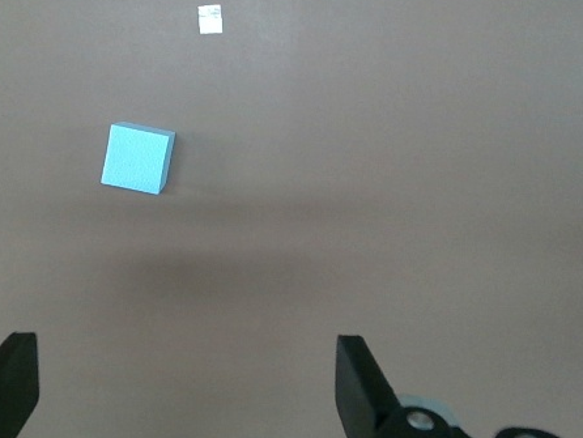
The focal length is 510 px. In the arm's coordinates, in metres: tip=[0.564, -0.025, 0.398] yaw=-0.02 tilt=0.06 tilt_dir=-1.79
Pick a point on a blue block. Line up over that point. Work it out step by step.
Blue block: at (136, 160)
Going straight down, the gripper lands at: (216, 157)
Gap right in the picture ~ -0.079 m
Gap up in the picture ~ 0.006 m
Picture right, in the arm's axes = (cos(yaw), sin(yaw)) = (cos(-0.02), sin(-0.02)) = (1.000, -0.020)
Picture up, in the arm's axes = (-sin(yaw), cos(yaw)) = (0.020, 1.000)
Move = gap right * picture right + gap up * picture up = -0.079 * (1.000, -0.020) + 0.006 * (0.020, 1.000) = (-0.079, 0.008) m
Goal = tip + move = (0.564, -0.025) + (-0.079, 0.008) = (0.485, -0.017) m
Distance to move = sqrt((-0.079)**2 + 0.008**2) = 0.079 m
Lined up before the move (within 0.02 m)? 0.079 >= 0.02, so no
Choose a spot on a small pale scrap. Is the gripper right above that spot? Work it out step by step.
Small pale scrap: at (211, 21)
Going straight down, the gripper lands at: (216, 157)
Gap right in the picture ~ -0.003 m
Gap up in the picture ~ 0.148 m
Picture right, in the arm's axes = (cos(yaw), sin(yaw)) = (cos(-0.02), sin(-0.02)) = (1.000, -0.020)
Picture up, in the arm's axes = (-sin(yaw), cos(yaw)) = (0.020, 1.000)
Move = gap right * picture right + gap up * picture up = -0.003 * (1.000, -0.020) + 0.148 * (0.020, 1.000) = (0.000, 0.148) m
Goal = tip + move = (0.564, -0.025) + (0.000, 0.148) = (0.564, 0.123) m
Distance to move = sqrt(0.000**2 + 0.148**2) = 0.148 m
Lined up (within 0.02 m)? 0.148 >= 0.02, so no
